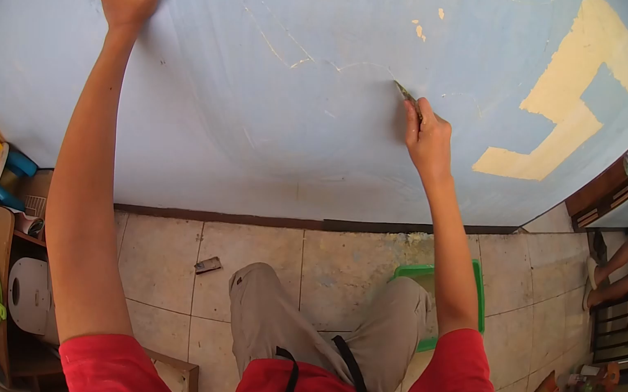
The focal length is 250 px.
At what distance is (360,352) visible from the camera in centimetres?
51.2

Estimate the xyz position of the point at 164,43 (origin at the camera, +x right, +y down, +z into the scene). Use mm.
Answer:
(-218, -227, 271)

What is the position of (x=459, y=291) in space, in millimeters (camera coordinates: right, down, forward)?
(229, 148, 326)

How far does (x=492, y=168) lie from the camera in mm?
515

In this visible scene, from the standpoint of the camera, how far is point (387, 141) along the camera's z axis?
1.538 ft

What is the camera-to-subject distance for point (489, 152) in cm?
46.2

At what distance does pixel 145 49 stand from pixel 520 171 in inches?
34.24

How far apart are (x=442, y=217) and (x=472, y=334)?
0.619 feet

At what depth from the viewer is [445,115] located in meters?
0.38

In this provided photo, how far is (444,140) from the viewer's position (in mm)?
322

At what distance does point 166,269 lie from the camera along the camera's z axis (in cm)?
84.1

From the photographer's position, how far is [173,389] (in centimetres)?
62.0

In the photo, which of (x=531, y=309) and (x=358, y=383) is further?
(x=531, y=309)

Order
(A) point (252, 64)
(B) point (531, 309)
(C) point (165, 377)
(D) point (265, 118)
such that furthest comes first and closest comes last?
1. (B) point (531, 309)
2. (C) point (165, 377)
3. (D) point (265, 118)
4. (A) point (252, 64)

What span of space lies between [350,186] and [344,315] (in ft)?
1.62

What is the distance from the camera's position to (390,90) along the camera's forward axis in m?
0.35

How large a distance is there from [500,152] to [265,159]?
21.60 inches

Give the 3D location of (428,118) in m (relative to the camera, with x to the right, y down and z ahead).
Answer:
(0.157, -0.107, 0.308)

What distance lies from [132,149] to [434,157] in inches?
26.33

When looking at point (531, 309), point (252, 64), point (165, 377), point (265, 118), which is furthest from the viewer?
point (531, 309)

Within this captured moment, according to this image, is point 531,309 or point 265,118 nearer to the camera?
point 265,118

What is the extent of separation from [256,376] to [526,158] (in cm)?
82.5

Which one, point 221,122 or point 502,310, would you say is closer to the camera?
point 221,122
